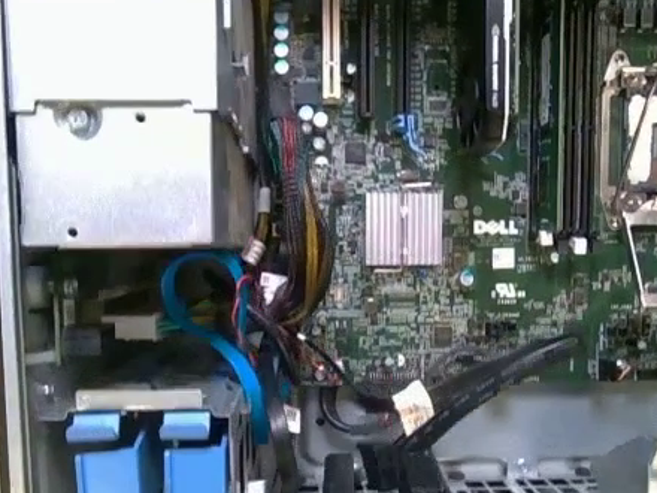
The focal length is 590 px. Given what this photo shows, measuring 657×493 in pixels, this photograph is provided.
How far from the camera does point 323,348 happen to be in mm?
339

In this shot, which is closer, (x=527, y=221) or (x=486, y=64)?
(x=486, y=64)

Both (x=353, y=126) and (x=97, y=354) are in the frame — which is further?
(x=353, y=126)

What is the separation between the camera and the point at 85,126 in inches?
7.57

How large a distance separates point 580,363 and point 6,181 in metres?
0.313

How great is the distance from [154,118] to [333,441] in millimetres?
232

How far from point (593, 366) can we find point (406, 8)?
0.235m

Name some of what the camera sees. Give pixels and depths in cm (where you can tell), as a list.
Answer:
- black cable [494, 381]
- green motherboard [450, 127]: 34.2 cm

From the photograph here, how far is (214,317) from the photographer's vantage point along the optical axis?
0.276 meters

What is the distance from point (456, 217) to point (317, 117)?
0.097 m

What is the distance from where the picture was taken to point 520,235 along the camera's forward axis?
1.131ft

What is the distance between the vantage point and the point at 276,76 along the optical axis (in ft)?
1.088

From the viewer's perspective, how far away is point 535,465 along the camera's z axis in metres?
0.358

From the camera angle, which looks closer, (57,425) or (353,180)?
(57,425)

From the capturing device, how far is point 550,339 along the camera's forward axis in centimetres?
34.4

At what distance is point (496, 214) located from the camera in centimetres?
34.4

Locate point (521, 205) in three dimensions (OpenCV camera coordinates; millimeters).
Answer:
(111, -23, 342)

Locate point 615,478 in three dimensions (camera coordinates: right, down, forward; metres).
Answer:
(0.150, 0.120, 0.295)
